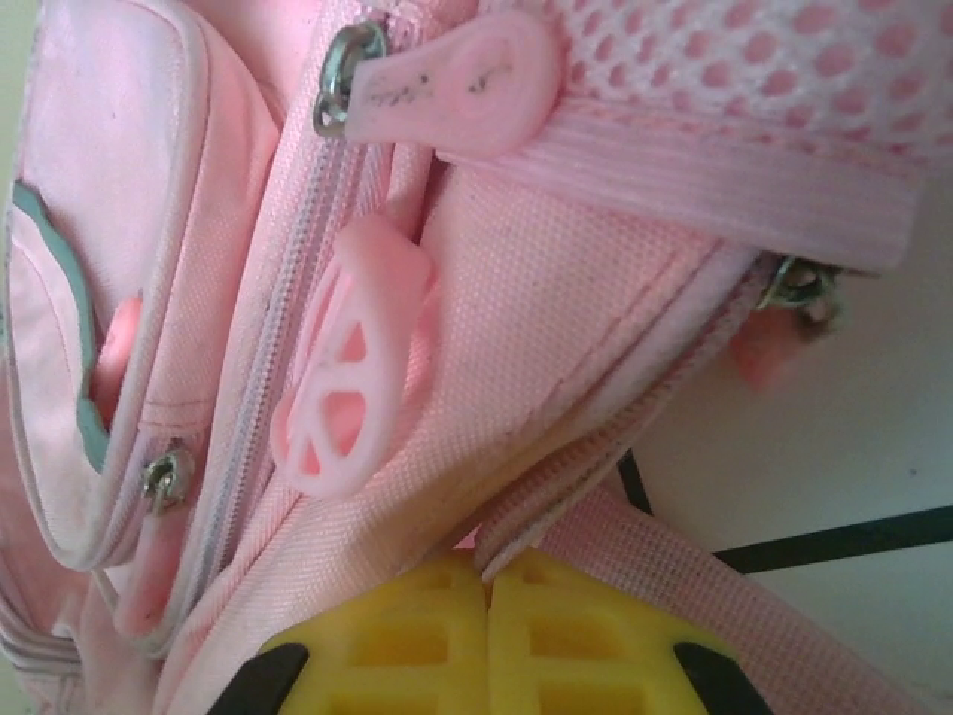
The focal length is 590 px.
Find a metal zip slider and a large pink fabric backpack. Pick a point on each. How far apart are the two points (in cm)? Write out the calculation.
Metal zip slider: at (167, 477), depth ≈ 12.2 cm
Large pink fabric backpack: at (365, 271), depth ≈ 7.4 cm
Gap in the image plane ≈ 6.2 cm
Depth gap = 12.2 - 7.4 = 4.8 cm
Total distance = √(gap in the image plane² + depth gap²) = √(6.2² + 4.8²) = 7.8 cm
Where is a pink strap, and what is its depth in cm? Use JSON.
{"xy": [806, 674], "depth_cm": 8.1}
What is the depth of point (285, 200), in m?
0.09
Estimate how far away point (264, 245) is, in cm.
9.7
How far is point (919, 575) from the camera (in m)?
0.07
